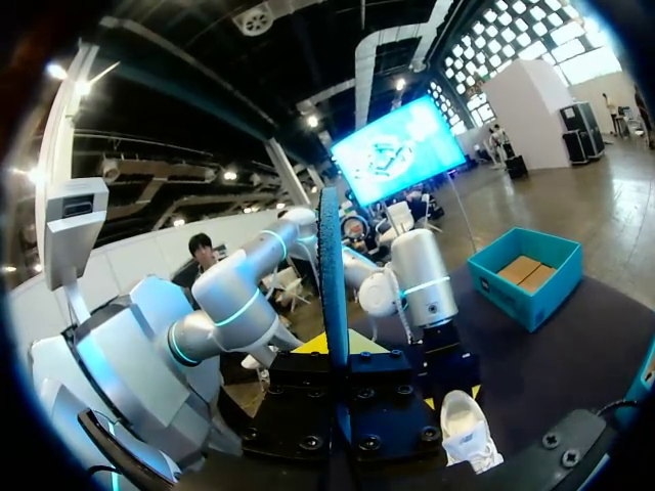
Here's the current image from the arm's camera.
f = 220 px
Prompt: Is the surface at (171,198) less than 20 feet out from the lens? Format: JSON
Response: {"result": true}

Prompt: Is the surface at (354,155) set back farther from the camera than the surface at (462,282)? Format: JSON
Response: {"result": true}

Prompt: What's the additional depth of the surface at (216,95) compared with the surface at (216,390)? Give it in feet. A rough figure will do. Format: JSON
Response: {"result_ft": 8}

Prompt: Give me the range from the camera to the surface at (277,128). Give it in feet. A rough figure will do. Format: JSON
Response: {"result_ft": 17}

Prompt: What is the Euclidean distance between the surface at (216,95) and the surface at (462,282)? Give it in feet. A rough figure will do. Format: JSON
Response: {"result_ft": 16}

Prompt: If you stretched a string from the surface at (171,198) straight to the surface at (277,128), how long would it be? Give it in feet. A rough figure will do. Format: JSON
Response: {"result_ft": 11}

